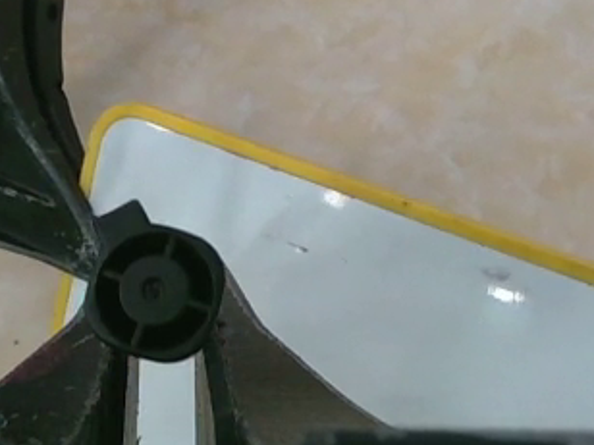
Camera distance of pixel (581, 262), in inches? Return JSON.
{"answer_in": 9}

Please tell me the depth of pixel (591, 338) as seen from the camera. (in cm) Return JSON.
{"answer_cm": 24}

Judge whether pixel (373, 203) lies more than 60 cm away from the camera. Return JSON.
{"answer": false}

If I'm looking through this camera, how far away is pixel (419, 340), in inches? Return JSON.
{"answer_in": 10}

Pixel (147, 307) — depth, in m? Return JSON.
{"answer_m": 0.09}

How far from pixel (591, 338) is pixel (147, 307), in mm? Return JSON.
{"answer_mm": 176}

